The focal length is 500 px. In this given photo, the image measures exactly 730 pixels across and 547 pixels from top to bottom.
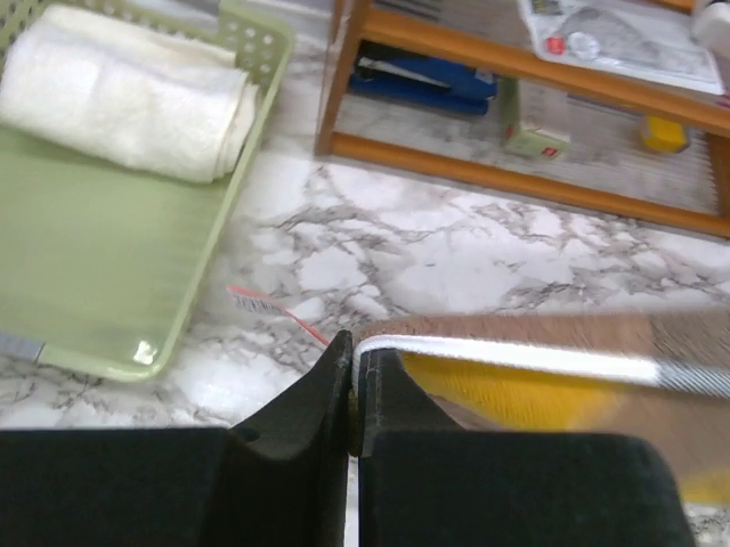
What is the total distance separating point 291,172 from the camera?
0.45m

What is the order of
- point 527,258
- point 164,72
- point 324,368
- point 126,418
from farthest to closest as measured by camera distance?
point 527,258
point 164,72
point 126,418
point 324,368

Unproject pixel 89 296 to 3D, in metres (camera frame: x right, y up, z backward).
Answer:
(-0.203, -0.017, -0.372)

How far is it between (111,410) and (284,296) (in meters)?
0.15

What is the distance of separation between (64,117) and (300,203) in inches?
7.27

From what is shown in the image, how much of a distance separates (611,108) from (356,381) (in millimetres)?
588

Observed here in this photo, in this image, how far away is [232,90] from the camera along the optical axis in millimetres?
393

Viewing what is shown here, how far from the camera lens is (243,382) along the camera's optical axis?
38.1 cm

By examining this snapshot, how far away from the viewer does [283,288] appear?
41.2 centimetres

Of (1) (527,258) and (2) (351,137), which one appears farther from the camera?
(1) (527,258)

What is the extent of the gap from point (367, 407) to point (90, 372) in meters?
0.25

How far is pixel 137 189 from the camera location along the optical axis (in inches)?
16.00

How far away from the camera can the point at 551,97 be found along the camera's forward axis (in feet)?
1.58

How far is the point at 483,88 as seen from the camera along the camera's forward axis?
474 millimetres

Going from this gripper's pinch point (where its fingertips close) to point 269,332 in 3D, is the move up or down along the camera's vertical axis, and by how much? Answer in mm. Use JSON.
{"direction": "down", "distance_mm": 27}

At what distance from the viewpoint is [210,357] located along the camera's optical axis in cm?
38.1

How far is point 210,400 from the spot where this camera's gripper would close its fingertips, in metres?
0.26

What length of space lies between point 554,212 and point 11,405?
19.34 inches

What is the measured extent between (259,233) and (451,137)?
220 millimetres

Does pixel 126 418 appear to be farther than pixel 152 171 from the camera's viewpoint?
No

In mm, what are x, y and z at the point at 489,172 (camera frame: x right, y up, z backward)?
(120, 97, -470)

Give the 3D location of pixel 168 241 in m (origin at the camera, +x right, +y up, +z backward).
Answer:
(-0.156, 0.026, -0.399)

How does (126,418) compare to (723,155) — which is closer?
(126,418)

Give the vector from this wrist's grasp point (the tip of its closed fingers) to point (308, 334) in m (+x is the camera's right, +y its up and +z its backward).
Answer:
(-0.045, -0.029, -0.255)

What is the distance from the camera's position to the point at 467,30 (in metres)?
0.36

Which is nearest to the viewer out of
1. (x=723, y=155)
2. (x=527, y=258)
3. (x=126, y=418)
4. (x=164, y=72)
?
(x=126, y=418)

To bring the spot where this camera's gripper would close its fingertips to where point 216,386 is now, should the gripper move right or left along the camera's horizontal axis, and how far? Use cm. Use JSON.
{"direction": "left", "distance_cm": 11.1}
